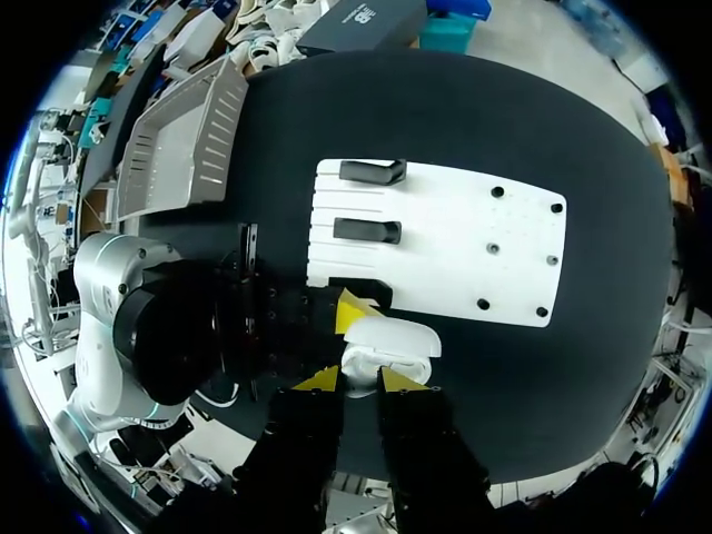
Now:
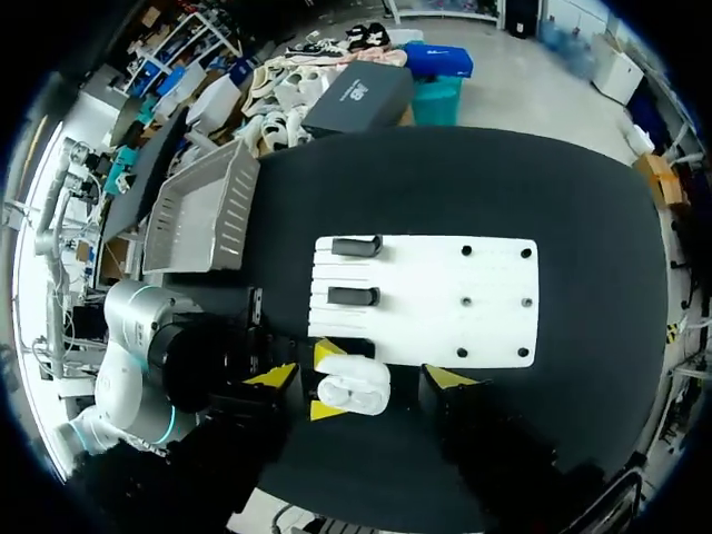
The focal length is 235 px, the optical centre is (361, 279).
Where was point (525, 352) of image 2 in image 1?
[544, 312]
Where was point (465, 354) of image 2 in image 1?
[487, 306]
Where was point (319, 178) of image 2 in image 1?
[323, 94]
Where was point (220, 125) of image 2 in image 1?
[202, 57]
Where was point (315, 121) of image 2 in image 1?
[312, 42]
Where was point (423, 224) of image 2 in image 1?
[449, 154]
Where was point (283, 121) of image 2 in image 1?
[273, 45]
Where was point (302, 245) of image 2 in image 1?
[299, 170]
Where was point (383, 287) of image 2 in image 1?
[404, 222]
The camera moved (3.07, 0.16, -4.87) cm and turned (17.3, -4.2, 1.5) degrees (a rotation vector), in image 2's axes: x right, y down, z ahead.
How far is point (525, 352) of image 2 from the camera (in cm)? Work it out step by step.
In image 1: (544, 312)
Lens distortion: too large to triangulate
Depth by eye ≈ 22.0 cm
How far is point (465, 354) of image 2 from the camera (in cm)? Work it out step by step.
In image 1: (487, 306)
Lens distortion: too large to triangulate
Depth by eye ≈ 24.3 cm
